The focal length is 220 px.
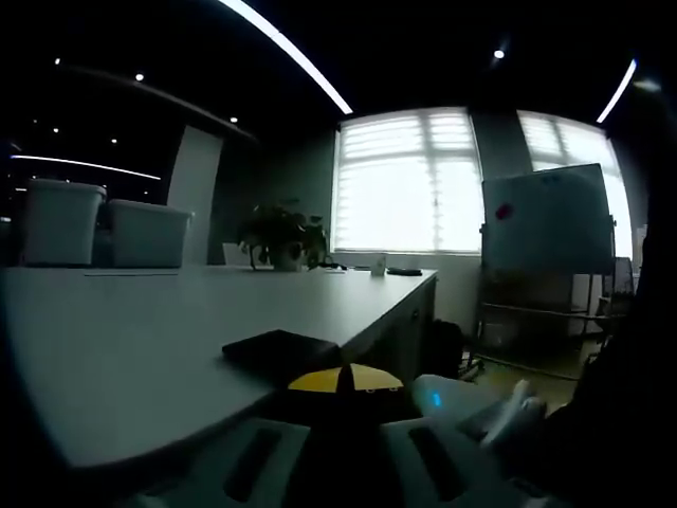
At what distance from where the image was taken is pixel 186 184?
2.336 m

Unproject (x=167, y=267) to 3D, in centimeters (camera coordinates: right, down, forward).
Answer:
(-69.7, 3.6, 67.9)

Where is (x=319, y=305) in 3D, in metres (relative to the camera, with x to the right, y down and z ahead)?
(-0.031, 0.058, 0.272)

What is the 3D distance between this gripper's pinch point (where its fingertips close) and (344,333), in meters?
0.041

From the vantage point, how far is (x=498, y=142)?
5.290 ft

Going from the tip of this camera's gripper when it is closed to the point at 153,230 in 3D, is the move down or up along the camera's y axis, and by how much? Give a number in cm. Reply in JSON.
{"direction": "up", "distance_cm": 15.5}

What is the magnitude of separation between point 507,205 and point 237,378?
1528 millimetres

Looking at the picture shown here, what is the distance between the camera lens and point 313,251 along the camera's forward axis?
975 millimetres

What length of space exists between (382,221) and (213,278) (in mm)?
1899

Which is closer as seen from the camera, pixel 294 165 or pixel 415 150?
pixel 415 150

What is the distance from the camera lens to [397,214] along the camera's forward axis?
2.143m

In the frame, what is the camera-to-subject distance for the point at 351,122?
235.4cm

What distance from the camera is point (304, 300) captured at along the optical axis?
0.307 meters

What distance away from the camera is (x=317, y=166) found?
2494 millimetres

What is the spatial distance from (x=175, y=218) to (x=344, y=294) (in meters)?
0.767

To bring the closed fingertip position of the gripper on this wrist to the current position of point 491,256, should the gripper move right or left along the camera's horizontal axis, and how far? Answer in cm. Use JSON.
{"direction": "right", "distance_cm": 92.9}

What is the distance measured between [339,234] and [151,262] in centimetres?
195.2

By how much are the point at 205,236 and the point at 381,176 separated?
8.078ft

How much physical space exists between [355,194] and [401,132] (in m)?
0.873

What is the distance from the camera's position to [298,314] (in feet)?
0.725

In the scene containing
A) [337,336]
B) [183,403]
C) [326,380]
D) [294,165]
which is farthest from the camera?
[294,165]

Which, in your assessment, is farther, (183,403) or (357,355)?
(357,355)

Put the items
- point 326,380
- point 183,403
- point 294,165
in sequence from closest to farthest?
point 183,403, point 326,380, point 294,165

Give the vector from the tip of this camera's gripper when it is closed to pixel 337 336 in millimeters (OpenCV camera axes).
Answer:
(-2, 7, 35)

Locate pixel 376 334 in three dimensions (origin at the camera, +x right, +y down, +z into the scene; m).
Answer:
(0.030, 0.075, 0.208)

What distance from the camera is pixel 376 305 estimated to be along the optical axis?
0.277 meters

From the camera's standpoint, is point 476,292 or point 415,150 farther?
point 415,150
